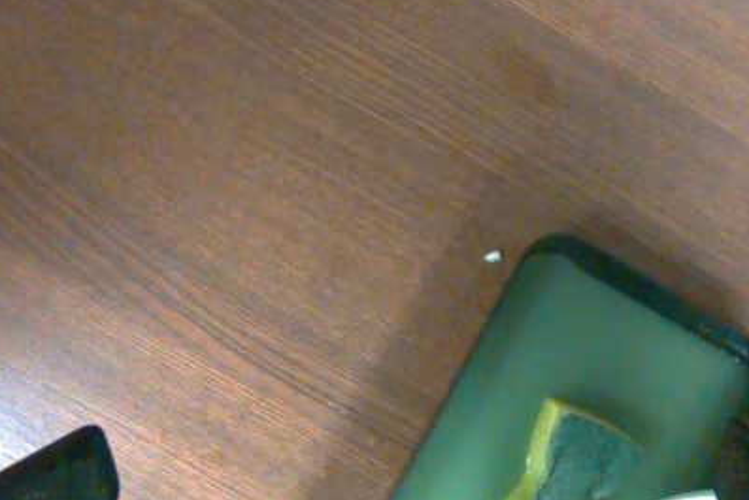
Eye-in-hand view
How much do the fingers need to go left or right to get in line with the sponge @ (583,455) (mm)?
96 mm to the right.
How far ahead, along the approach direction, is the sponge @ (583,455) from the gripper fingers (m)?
0.194 m.
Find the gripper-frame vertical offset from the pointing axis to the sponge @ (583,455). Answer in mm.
197 mm down.
